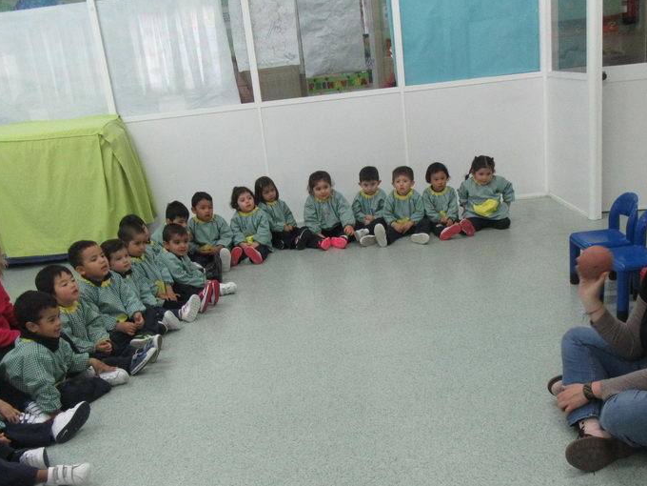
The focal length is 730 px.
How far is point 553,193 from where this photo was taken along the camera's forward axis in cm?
572

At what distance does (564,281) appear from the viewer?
381cm

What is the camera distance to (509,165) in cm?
576

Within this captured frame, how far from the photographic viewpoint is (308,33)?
18.4 ft

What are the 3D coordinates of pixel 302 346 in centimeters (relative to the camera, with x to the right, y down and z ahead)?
(-10, 48, 333)

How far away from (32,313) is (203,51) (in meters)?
3.18

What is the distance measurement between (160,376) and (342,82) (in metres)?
3.20

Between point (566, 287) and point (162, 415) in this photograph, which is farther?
point (566, 287)

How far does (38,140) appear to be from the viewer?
5105 millimetres

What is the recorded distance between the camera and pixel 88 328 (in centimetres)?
334

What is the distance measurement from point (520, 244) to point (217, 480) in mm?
2886

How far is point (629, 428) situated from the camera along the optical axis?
2023mm

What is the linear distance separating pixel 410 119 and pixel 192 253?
203 centimetres

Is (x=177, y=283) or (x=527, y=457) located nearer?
(x=527, y=457)

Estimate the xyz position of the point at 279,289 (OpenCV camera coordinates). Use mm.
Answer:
(-260, 274, 4285)

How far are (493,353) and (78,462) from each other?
1.66 meters

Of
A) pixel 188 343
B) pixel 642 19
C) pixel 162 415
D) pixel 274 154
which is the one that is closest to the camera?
pixel 162 415

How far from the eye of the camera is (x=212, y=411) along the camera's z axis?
9.17 ft

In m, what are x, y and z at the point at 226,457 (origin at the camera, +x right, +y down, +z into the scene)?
(-0.33, 0.73, 2.43)

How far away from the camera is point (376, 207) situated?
5251 mm

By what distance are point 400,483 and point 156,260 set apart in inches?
93.0

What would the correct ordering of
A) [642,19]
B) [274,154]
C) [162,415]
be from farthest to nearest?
[274,154] > [642,19] > [162,415]

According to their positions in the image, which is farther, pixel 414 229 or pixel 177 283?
pixel 414 229
